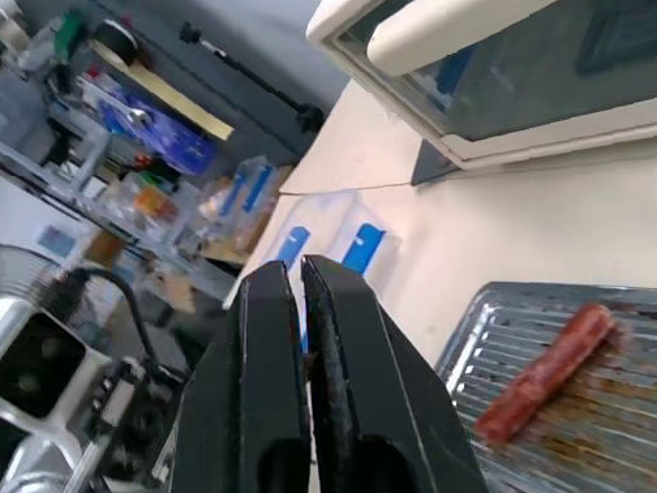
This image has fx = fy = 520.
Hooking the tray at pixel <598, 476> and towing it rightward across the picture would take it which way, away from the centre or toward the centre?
away from the centre
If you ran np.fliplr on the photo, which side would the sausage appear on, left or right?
left
